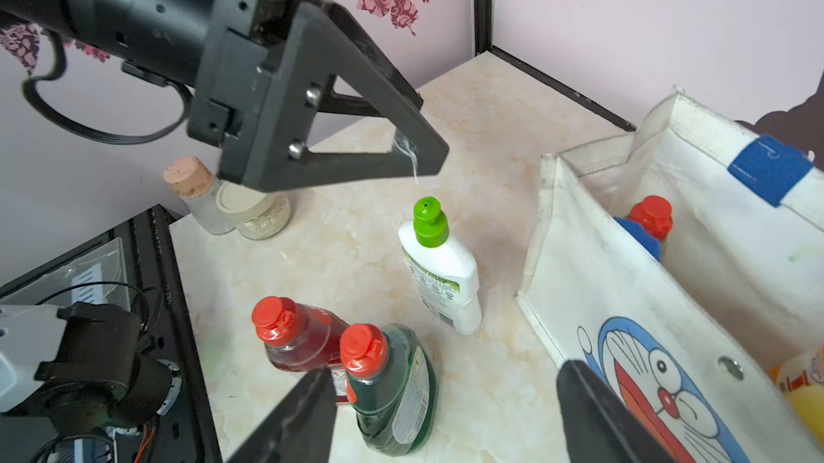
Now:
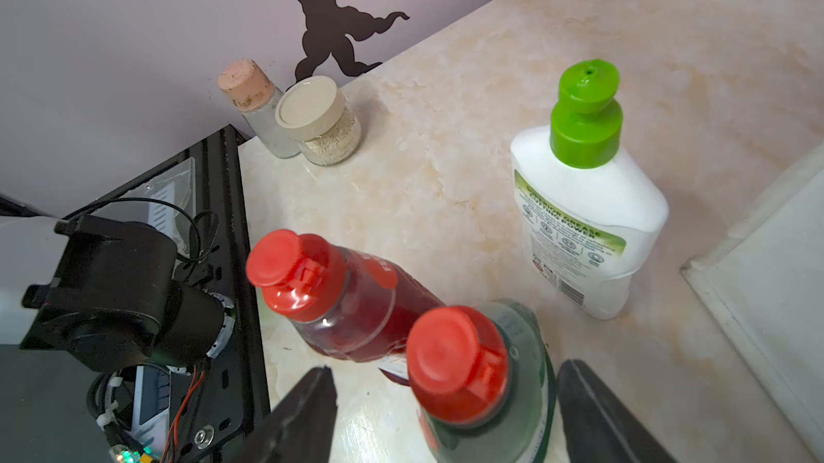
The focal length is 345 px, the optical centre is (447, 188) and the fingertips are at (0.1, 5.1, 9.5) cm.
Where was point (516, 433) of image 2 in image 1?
[396, 384]
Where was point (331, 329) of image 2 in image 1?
[292, 351]
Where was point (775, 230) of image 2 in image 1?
[539, 270]
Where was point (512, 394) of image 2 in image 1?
[391, 362]
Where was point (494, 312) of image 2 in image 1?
[386, 328]
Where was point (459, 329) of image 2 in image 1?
[363, 331]
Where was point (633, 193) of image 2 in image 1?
[457, 258]
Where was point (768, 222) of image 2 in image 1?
[538, 265]
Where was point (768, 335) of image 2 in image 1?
[555, 330]
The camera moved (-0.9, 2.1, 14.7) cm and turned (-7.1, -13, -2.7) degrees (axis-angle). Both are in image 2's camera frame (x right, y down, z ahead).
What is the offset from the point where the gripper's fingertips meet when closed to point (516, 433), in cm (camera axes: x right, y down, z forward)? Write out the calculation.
In image 1: (396, 384)
Lens distortion: small, but non-square pixels can throw off triangulation
Estimated depth ≈ 12.0 cm
Right of the camera ≈ 2.4 cm
Down from the camera ≈ 8.0 cm
Offset = (right, down, depth) − fingertips = (2.4, 8.0, 12.0) − (0.1, 5.1, 9.5) = (2.3, 2.9, 2.5) cm
Is that point where the fingertips would close? no
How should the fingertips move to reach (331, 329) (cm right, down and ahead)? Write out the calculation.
In image 1: (292, 351)
Lens distortion: small
With the camera's turn undone = (292, 351) rotated by (7.1, 13, 2.7) degrees = (378, 287)
Shift in x = 378 − 331 = 47 px
Pixels from centre = 378 − 447 = -69 px
Depth = (focal length × move right − pixels from centre × move ahead) ÷ shift = (345 × (-0.9) − (-69) × 14.7) ÷ 47 = (-310.5 − (-1014.3)) ÷ 47 = 703.8 ÷ 47 = 15.0 cm
Right of the camera ≈ -5.0 cm
Down from the camera ≈ 5.7 cm
Offset = (right, down, depth) − fingertips = (-5.0, 5.7, 15.0) − (0.1, 5.1, 9.5) = (-5.1, 0.6, 5.5) cm
Is that point where the fingertips would close? no
